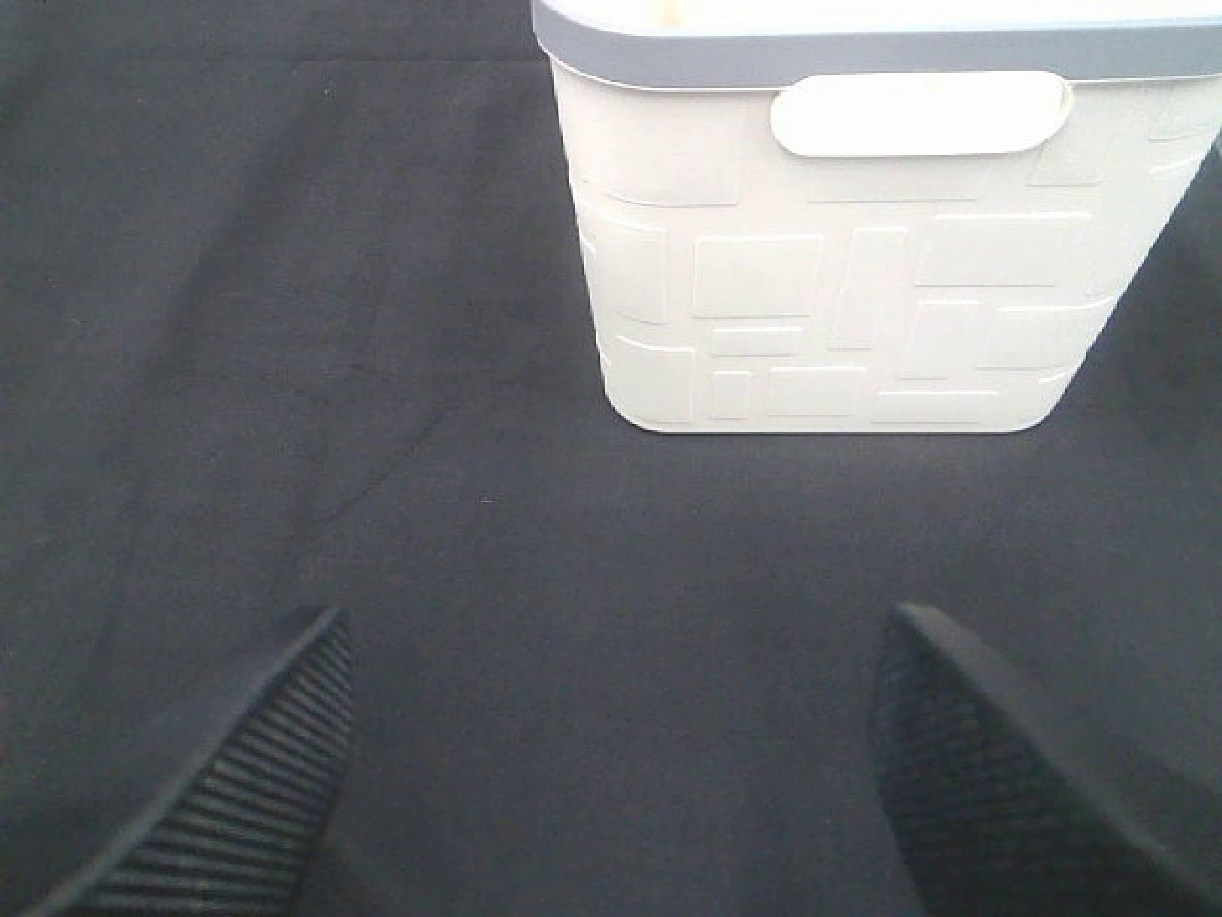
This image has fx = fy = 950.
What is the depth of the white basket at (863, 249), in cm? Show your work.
Physical size ≈ 22.3 cm
Edges: (577, 213), (1147, 250)
Size in pixels = √((1147 - 577)² + (250 - 213)²) = 571 px
Depth = focal length · physical size / size in pixels = 950 · 22.3 / 571 = 37.1 cm
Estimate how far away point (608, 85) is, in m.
0.304
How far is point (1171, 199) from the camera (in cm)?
35.4
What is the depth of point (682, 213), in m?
0.357
